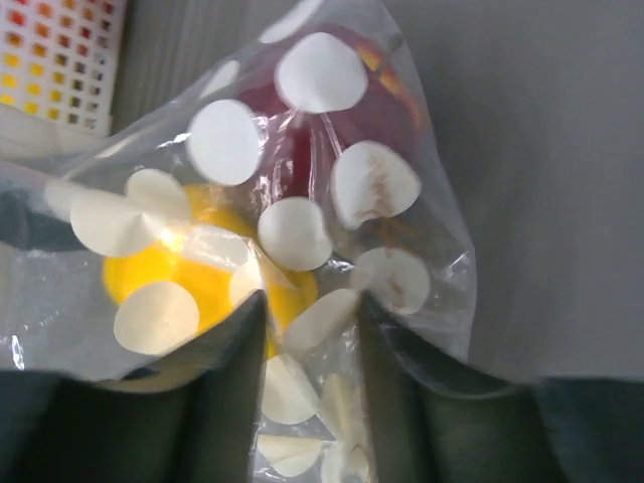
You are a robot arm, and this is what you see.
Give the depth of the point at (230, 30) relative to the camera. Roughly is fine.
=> Around 9 inches.
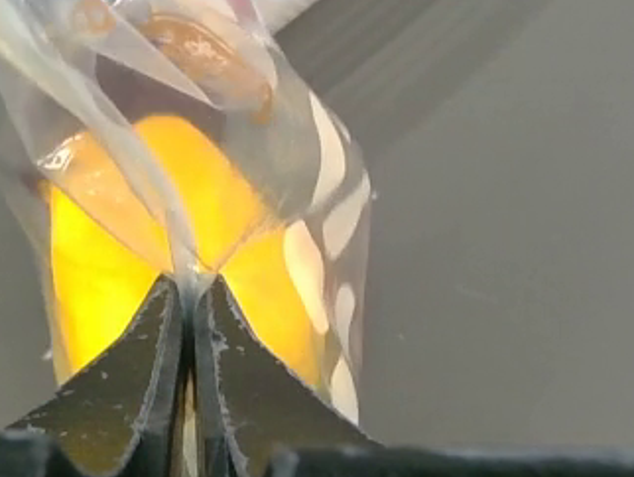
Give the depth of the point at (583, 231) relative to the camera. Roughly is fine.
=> Around 18 inches.
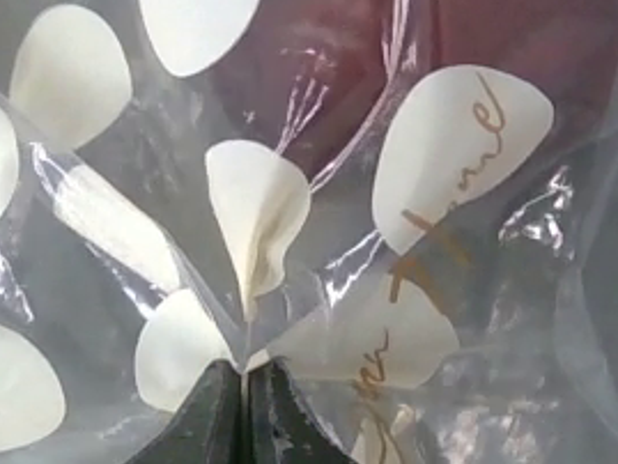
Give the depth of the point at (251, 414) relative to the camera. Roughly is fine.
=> Around 5 inches.
